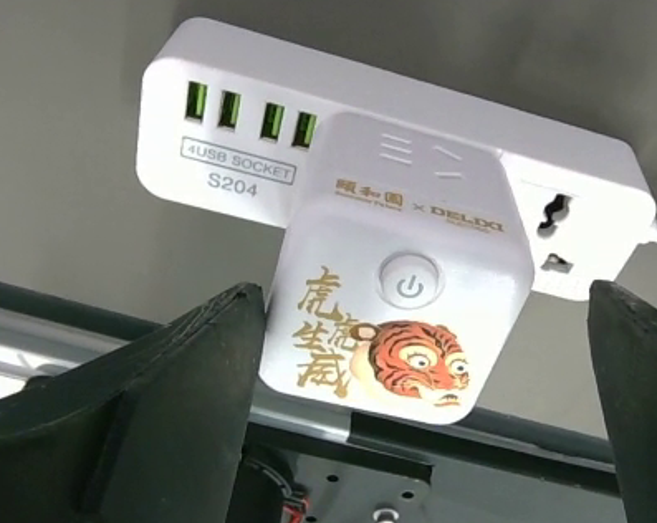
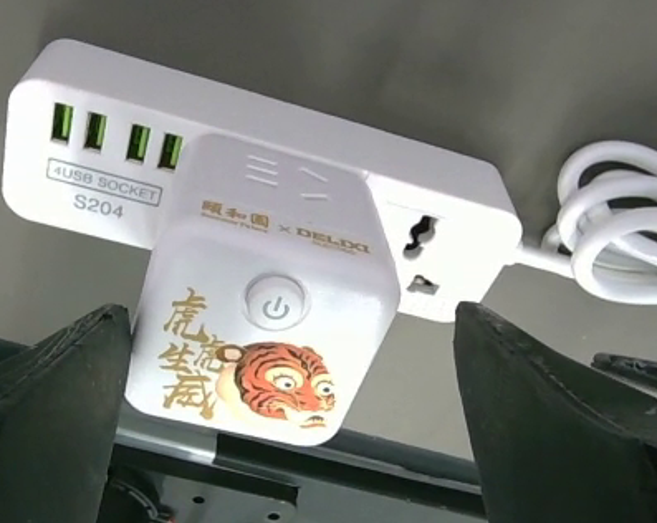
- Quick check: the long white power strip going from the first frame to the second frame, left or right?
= left
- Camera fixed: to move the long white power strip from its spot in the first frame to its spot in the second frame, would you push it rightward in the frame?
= no
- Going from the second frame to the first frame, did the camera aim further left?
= yes
